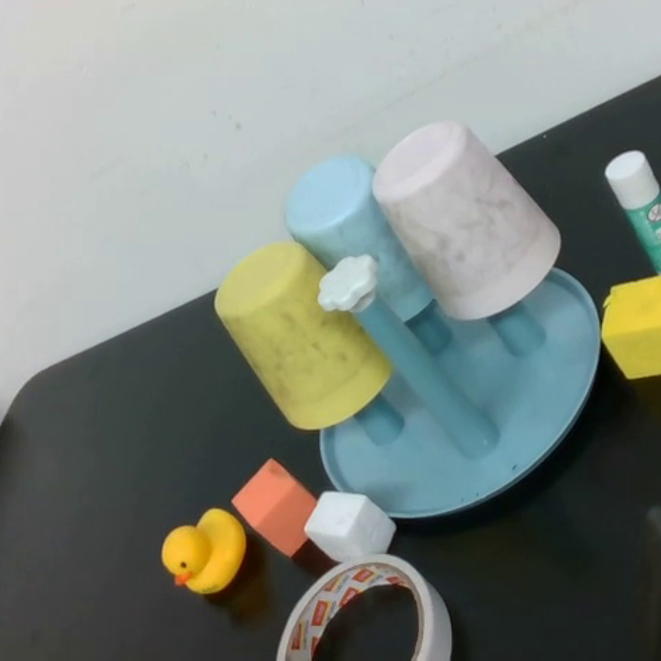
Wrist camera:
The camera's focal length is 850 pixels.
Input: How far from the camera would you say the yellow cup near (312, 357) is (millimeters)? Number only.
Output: 407
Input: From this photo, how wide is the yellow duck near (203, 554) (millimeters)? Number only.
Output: 42
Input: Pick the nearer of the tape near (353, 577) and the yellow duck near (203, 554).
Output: tape
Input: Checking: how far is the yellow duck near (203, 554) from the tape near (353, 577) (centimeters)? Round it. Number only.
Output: 11
